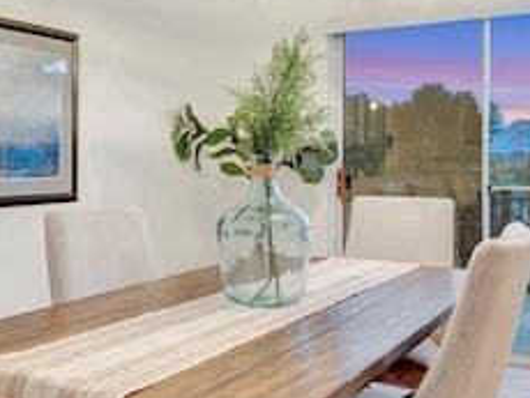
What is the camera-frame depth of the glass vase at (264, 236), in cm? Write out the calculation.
Edge pixels: (264, 164), (264, 308)
Real span parallel to the image plane ≈ 39.0 cm
Span in pixels = 308 - 164 = 144 px
Focal length ≈ 690 px
Depth = focal length × real span / span in pixels = 690 × 39.0 / 144 = 186.9 cm
